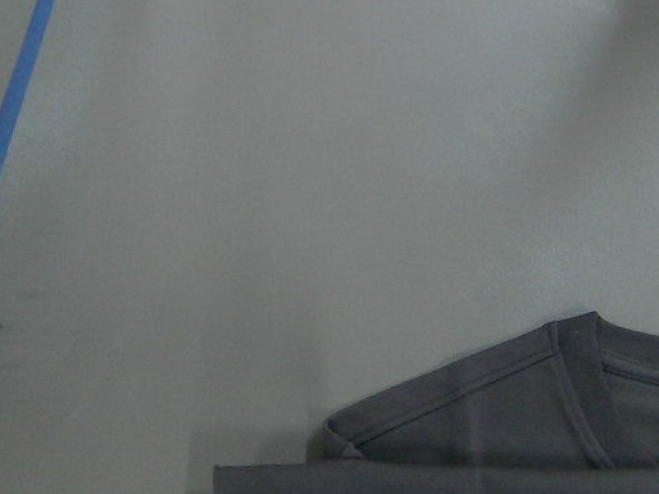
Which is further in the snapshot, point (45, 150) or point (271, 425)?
point (45, 150)

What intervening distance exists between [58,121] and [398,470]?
235 millimetres

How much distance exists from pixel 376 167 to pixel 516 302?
0.314ft

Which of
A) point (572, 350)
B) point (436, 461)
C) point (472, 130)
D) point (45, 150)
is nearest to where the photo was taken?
point (436, 461)

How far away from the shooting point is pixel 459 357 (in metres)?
0.27

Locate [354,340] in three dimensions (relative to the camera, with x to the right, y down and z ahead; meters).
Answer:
(0.011, 0.043, 0.271)

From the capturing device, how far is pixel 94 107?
307 mm

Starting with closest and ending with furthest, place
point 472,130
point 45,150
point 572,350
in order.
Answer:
point 572,350, point 45,150, point 472,130

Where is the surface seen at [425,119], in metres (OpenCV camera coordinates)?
(0.051, -0.068, 0.319)

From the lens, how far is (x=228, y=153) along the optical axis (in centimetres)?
30.3

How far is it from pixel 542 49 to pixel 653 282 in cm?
14.5

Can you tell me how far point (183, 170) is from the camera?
297mm

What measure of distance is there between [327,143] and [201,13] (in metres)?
0.11

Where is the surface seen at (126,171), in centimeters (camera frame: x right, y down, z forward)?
(-10.0, -3.7, 29.4)

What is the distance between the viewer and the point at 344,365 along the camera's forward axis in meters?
0.27

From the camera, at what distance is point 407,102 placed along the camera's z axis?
323mm

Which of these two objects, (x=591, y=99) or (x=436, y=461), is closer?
(x=436, y=461)

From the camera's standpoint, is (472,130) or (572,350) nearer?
(572,350)

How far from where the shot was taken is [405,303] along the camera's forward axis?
279 millimetres

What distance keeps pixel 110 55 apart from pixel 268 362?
0.19m

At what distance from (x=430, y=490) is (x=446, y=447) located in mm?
20

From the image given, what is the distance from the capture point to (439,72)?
0.33 meters

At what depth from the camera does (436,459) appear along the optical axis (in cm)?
25.3
